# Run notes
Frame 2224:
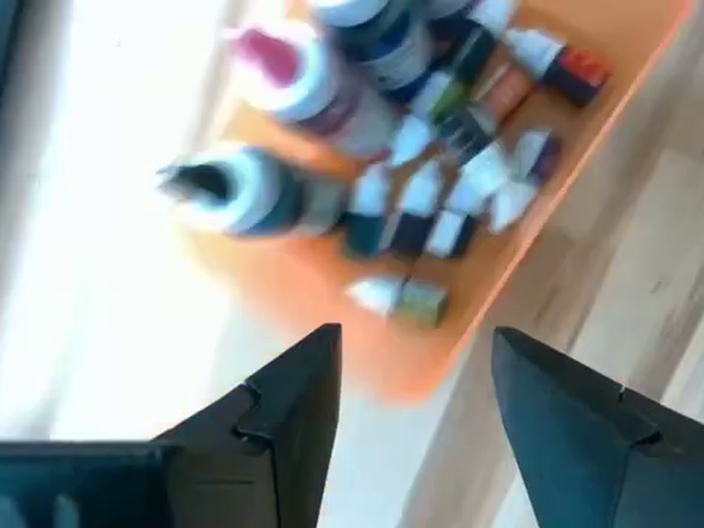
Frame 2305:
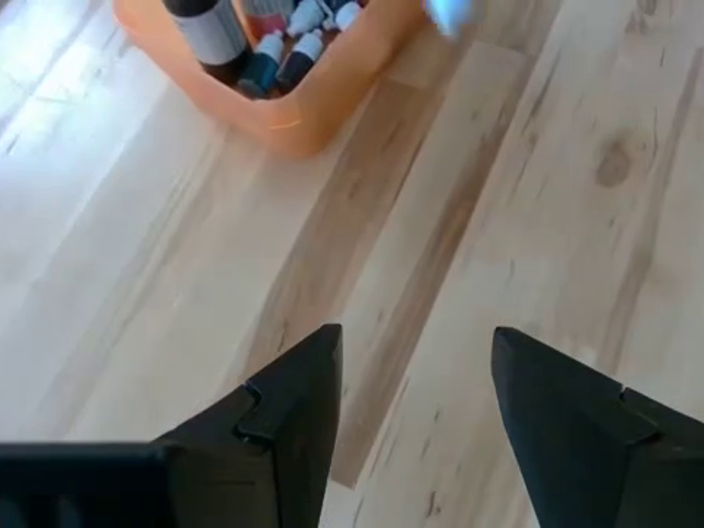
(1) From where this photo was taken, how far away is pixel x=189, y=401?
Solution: 26.0 centimeters
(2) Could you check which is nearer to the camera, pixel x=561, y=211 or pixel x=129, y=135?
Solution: pixel x=561, y=211
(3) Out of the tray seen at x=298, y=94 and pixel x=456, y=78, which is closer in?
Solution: the tray seen at x=298, y=94
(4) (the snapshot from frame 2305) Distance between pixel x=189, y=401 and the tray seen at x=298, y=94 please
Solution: 17.0 centimeters
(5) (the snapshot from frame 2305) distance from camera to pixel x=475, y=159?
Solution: 28.4 centimeters
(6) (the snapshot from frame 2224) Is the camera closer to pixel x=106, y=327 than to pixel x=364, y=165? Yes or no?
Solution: no
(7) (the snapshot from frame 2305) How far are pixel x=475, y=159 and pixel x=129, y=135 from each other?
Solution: 22.6 centimeters
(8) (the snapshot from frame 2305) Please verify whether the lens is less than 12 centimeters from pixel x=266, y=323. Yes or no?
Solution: no
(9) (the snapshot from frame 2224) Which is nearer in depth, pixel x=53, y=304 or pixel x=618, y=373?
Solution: pixel x=618, y=373
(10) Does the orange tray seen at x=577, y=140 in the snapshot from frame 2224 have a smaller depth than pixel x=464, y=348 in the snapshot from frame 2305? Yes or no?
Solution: yes
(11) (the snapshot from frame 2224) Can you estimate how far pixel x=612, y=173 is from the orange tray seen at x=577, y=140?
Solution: 2.2 centimeters
